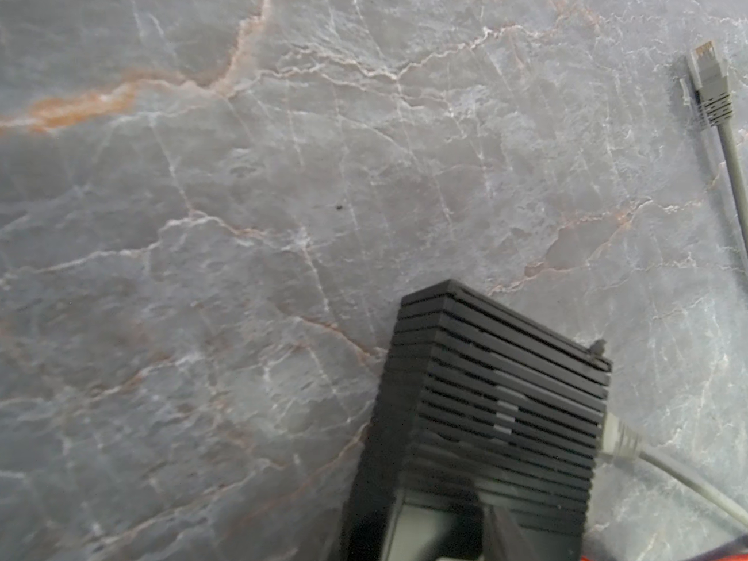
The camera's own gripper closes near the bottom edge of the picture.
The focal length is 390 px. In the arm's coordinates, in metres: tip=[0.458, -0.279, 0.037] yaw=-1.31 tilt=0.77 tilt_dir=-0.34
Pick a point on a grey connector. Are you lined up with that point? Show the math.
Grey connector: pixel (705, 63)
Going straight down, the gripper lands at: (404, 535)
Error right in the image ≈ 0.194 m
Error up in the image ≈ 0.195 m
Image right, in the arm's axes = (cos(yaw), sin(yaw)) = (cos(-1.31), sin(-1.31)) = (0.258, -0.966)
Image up, in the arm's axes = (-sin(yaw), cos(yaw)) = (0.966, 0.258)
Move = error right × image right + error up × image up = 0.194 × (0.258, -0.966) + 0.195 × (0.966, 0.258) = (0.238, -0.137) m
Goal = tip + move = (0.458, -0.279) + (0.238, -0.137) = (0.696, -0.416) m
Distance to move = √(0.238² + (-0.137)²) = 0.275 m
Lined up (within 0.02 m)? 0.275 ≥ 0.02, so no
